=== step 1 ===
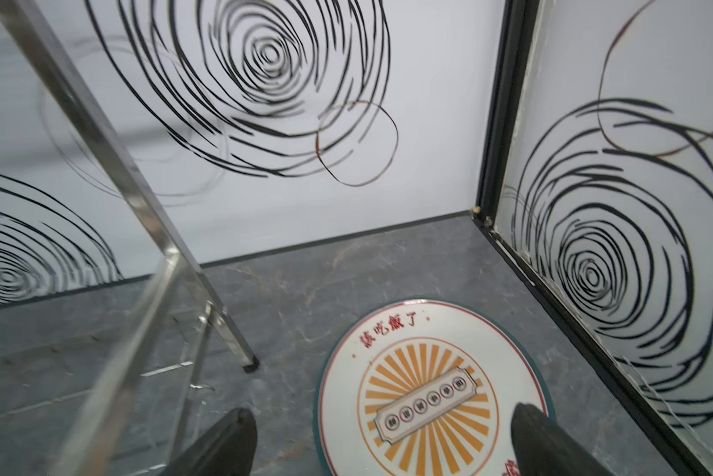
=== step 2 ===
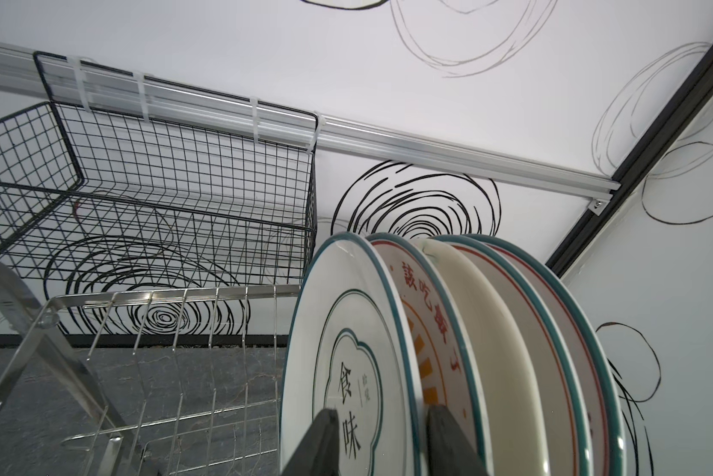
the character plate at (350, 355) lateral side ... Left
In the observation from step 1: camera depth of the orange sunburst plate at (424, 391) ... 26.5 centimetres
